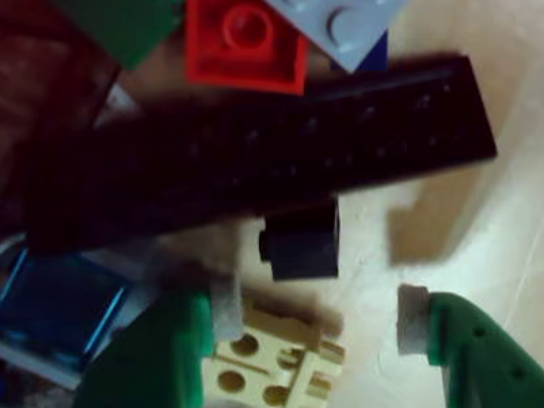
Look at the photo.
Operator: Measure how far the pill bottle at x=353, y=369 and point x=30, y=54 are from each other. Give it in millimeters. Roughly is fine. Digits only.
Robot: no pill bottle in this image
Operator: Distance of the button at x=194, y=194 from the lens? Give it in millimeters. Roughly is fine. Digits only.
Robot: no button in this image
Operator: Find the depth of the long black plate at x=265, y=159. Give it in millimeters. Roughly is fine. Digits only.
Robot: 91
